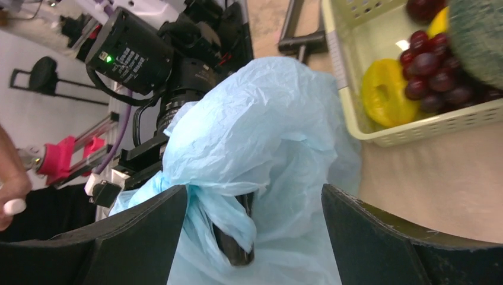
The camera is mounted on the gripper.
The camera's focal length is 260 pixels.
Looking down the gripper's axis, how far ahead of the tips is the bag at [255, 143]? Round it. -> Around 0.03 metres forward.
